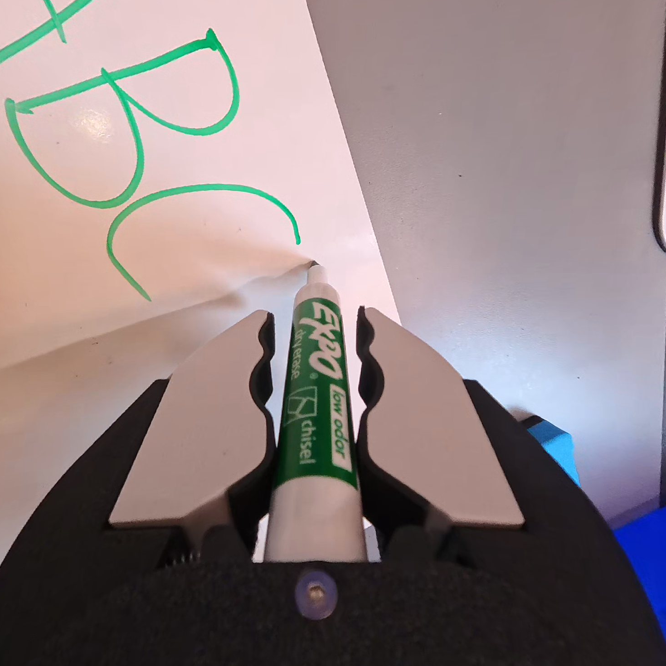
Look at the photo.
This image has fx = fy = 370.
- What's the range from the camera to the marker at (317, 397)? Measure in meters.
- The camera is 0.083 meters from the marker at (317, 397).
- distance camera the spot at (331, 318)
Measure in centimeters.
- 11.1 centimeters, roughly.
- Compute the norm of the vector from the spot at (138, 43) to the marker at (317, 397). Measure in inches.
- Roughly 5.2 inches in a straight line.
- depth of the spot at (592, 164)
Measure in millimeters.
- The camera is 190 millimeters from the spot at (592, 164).
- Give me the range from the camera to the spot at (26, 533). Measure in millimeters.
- About 58 millimeters from the camera.
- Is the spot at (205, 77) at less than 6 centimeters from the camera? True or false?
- False.
